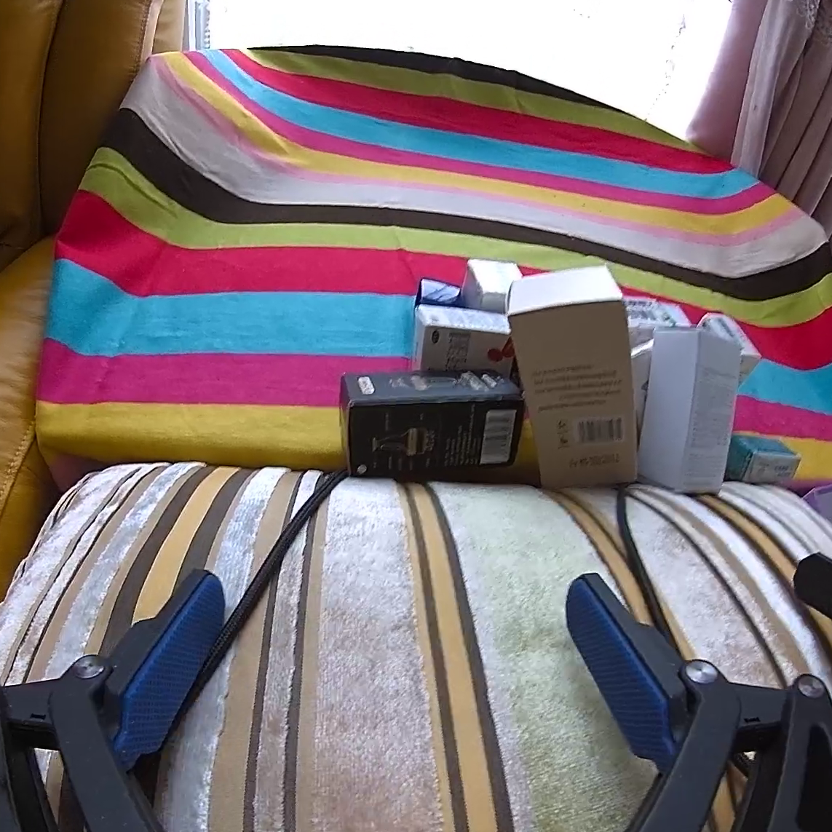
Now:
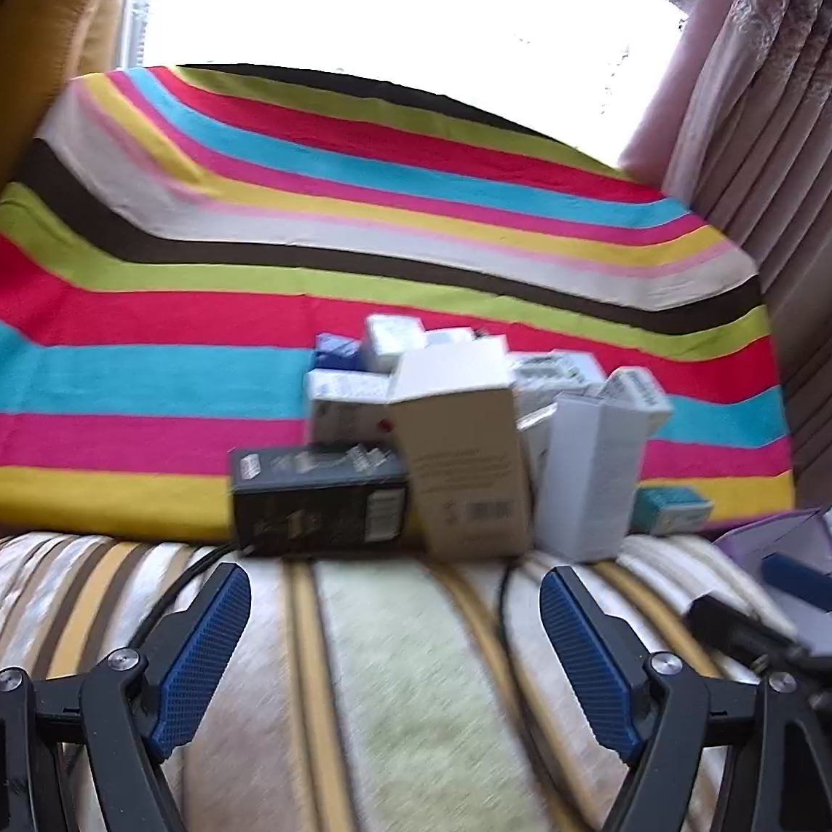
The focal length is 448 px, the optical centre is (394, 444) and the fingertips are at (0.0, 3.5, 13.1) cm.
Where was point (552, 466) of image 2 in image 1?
[653, 398]
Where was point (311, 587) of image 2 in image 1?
[429, 498]
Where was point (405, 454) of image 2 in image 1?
[519, 373]
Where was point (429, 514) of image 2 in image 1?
[542, 436]
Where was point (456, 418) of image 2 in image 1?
[571, 331]
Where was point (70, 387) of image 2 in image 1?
[169, 330]
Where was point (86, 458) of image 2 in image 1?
[187, 393]
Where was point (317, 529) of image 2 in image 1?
[432, 448]
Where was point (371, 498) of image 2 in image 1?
[486, 417]
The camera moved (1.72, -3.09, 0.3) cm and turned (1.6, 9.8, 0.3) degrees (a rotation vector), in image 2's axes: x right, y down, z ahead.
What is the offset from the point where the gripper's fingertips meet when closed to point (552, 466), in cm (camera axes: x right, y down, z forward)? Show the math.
Same point in image 1: (653, 398)
Lens distortion: too large to triangulate
Depth ≈ 22.3 cm
Right of the camera ≈ 8.2 cm
Down from the camera ≈ 1.1 cm
From the fingertips = (right, down, depth) − fingertips = (8.2, 1.1, 22.3) − (0.0, 3.5, 13.1) = (8.2, -2.4, 9.2) cm
Between the fingers? no
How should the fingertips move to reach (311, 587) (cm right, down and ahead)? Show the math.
Same point in image 1: (429, 498)
Lens distortion: too large to triangulate
Depth ≈ 17.0 cm
Right of the camera ≈ -3.3 cm
Down from the camera ≈ 5.7 cm
From the fingertips = (right, down, depth) − fingertips = (-3.3, 5.7, 17.0) − (0.0, 3.5, 13.1) = (-3.3, 2.2, 3.9) cm
Between the fingers? no
